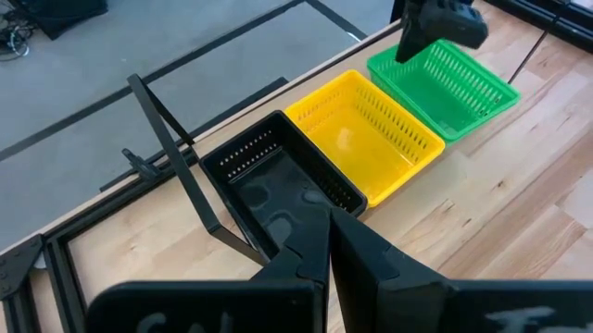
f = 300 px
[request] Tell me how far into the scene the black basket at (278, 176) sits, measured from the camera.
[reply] 40.7 cm
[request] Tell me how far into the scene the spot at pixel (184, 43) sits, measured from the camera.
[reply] 195.1 cm
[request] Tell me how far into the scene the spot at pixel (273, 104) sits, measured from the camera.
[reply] 48.5 cm
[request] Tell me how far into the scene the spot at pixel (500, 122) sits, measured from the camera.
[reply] 45.8 cm
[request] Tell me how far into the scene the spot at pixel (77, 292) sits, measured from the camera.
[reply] 37.4 cm
